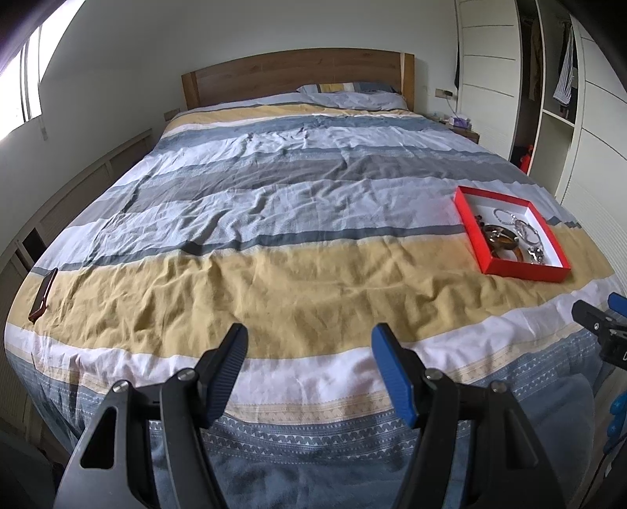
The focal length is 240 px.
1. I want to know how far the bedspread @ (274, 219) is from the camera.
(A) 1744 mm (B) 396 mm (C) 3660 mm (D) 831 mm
B
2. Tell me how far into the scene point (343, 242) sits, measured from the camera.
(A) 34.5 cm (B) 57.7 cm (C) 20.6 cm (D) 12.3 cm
A
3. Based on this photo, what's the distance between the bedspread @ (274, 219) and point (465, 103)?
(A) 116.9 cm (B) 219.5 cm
B
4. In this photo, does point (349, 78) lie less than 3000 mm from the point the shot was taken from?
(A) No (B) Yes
B
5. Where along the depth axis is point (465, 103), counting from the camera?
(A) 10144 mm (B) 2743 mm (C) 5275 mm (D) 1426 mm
D
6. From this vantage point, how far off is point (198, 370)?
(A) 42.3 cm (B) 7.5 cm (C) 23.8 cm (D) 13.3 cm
B
